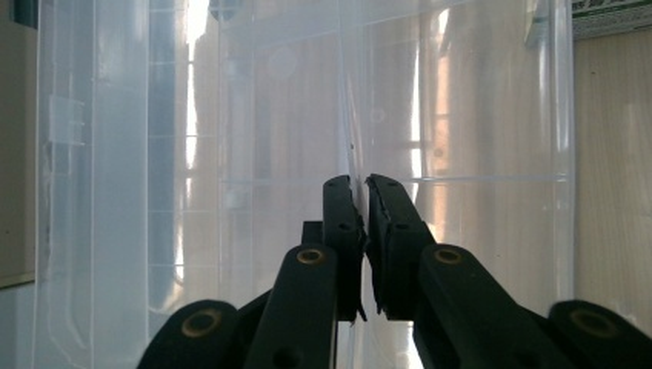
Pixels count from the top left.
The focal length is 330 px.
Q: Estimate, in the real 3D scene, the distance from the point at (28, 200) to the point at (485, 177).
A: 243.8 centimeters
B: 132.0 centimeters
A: B
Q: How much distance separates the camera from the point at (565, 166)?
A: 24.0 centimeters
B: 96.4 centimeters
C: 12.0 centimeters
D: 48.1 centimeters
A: A
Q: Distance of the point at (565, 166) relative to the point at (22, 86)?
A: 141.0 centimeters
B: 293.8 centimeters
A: A
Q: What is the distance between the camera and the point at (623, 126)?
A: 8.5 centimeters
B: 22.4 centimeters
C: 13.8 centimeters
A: B
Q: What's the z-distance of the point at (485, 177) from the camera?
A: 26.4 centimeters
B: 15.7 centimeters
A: A
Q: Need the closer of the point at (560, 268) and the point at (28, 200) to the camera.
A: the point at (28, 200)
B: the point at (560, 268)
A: B
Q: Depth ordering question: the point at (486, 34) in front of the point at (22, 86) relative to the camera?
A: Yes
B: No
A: A
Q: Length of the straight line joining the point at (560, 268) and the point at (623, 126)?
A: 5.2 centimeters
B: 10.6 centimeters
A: B
